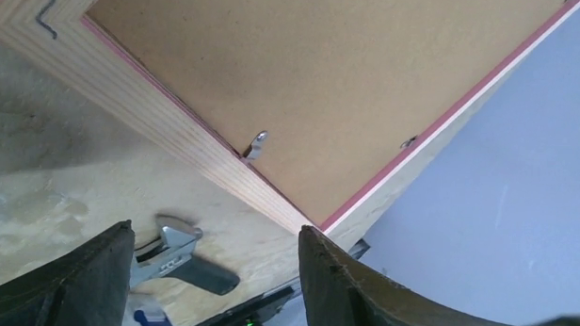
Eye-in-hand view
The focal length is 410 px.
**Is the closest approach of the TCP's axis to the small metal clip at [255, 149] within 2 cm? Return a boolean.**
False

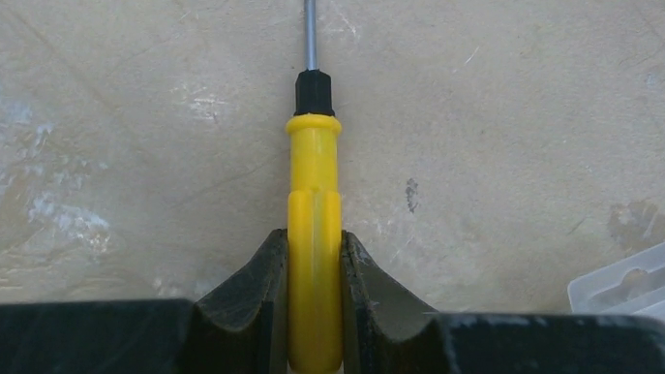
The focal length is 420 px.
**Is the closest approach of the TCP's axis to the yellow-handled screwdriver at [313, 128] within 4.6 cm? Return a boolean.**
True

